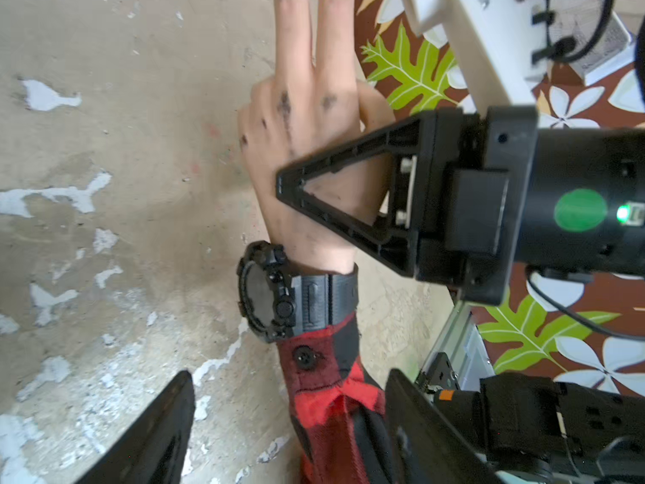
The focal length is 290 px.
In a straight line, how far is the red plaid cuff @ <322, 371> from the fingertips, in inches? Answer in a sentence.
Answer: The red plaid cuff @ <322, 371> sits 3.3 in from the gripper's fingertips.
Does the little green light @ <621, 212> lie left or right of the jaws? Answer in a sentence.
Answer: In this image, the little green light @ <621, 212> sits on the gripper's right.
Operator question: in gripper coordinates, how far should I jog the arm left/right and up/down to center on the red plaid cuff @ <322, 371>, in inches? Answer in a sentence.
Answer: The in-plane displacement from the gripper axis to the red plaid cuff @ <322, 371> amounts to 0.7 in right and 2.5 in down.
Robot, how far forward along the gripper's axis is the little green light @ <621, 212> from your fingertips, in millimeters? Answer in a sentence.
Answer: Only counting the approach direction, the little green light @ <621, 212> is forward of the fingertip plane by 30 mm.
